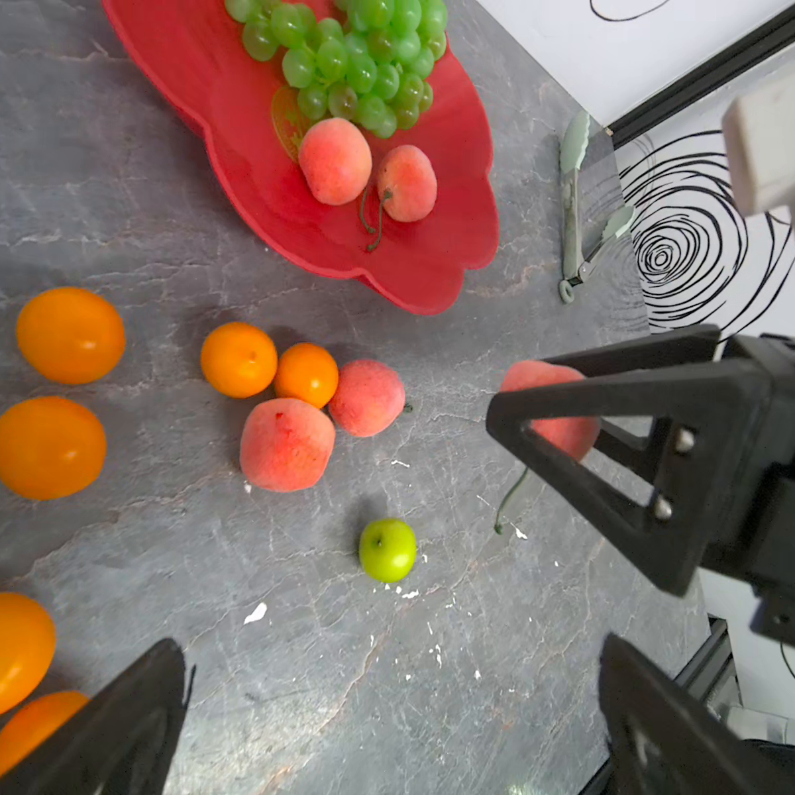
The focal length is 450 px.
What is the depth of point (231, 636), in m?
0.197
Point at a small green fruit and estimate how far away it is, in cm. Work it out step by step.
Pixel: (387, 544)
Opposite edges: (359, 550), (417, 550)
Apparent size = 417 - 359 = 58 px
Actual size ≈ 3.1 cm
Distance = focal length * actual size / apparent size = 450 * 3.1 / 58 = 24.1 cm
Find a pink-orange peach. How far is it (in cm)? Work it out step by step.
Pixel: (334, 156)
Opposite edges: (304, 174), (368, 147)
Apparent size = sqrt((368 - 304)^2 + (174 - 147)^2) = 69 px
Actual size ≈ 3.9 cm
Distance = focal length * actual size / apparent size = 450 * 3.9 / 69 = 25.4 cm
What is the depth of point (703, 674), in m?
0.547
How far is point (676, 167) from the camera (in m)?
0.694
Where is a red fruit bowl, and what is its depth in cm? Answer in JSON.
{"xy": [232, 97], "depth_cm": 24.6}
